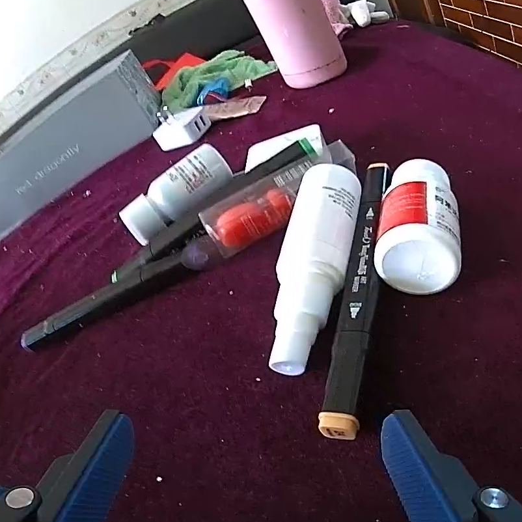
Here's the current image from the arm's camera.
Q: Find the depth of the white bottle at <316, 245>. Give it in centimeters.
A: Close to 15.9 cm.
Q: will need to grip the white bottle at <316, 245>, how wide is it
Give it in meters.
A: About 0.029 m.
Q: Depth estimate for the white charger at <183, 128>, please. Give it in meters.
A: The camera is 0.345 m from the white charger at <183, 128>.
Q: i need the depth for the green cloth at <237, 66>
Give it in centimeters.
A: About 43.8 cm.
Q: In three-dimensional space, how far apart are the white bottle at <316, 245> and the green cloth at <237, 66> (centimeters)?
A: ~40.0 cm
